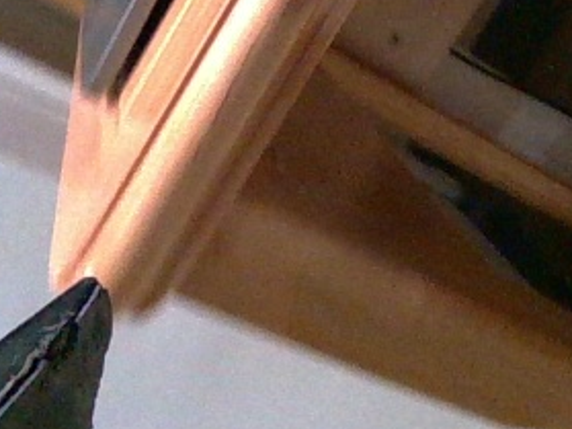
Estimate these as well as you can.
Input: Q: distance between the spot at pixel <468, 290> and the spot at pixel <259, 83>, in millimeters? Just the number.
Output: 119
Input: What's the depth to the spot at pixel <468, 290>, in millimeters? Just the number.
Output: 270
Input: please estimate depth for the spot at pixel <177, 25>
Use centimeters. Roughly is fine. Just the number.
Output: 23
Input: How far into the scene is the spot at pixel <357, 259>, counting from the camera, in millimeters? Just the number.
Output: 245
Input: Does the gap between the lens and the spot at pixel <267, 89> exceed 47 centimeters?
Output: no
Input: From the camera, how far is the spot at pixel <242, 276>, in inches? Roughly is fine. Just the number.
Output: 9
